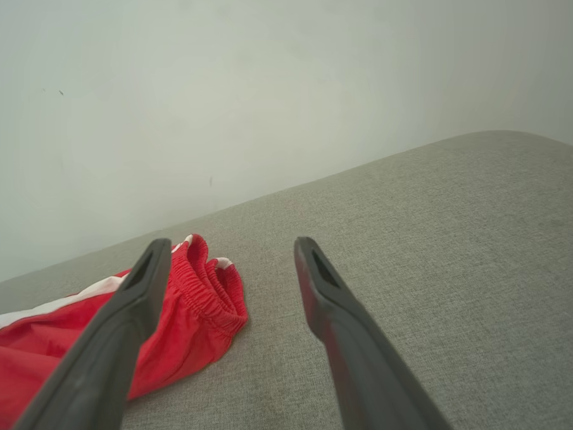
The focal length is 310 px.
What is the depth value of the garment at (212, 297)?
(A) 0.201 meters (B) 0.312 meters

(A) 0.201 meters

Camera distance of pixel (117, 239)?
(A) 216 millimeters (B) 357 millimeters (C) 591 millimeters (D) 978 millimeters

(C) 591 millimeters

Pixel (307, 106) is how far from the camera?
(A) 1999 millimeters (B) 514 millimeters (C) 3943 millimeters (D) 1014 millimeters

(B) 514 millimeters

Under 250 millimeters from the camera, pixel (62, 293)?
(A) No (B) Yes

(A) No

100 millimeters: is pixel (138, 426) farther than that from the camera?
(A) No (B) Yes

(B) Yes

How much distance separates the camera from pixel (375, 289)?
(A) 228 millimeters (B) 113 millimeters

(A) 228 millimeters

